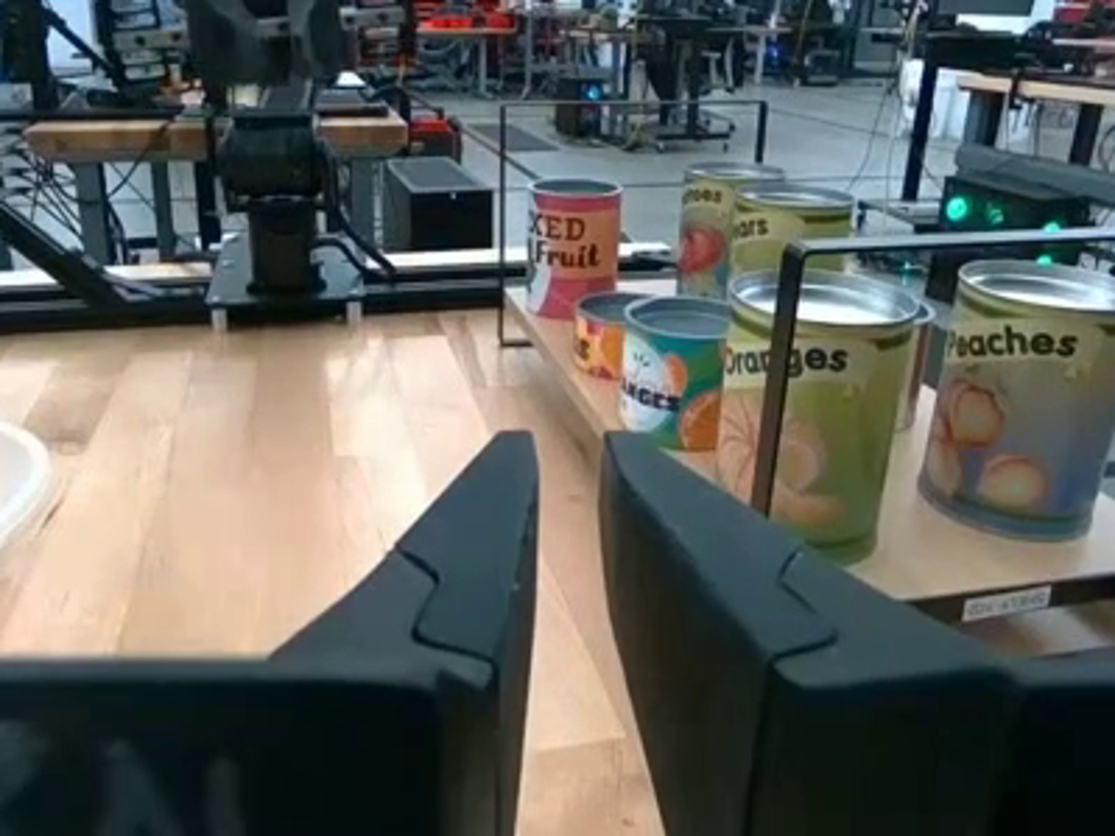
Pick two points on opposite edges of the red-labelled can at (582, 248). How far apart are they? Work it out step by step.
True size ≈ 5.7 cm
Endpoints: (529, 248), (616, 248)
Apparent size = 616 - 529 = 87 px
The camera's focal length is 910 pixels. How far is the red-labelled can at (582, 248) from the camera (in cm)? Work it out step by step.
Depth = focal length × true size / apparent size = 910 × 5.7 / 87 = 59.6 cm
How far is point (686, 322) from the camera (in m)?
0.453
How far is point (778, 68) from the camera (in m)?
4.558
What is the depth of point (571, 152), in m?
4.125
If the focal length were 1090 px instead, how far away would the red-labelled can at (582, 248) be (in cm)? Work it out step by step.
Depth = focal length × true size / apparent size = 1090 × 5.7 / 87 = 71.4 cm
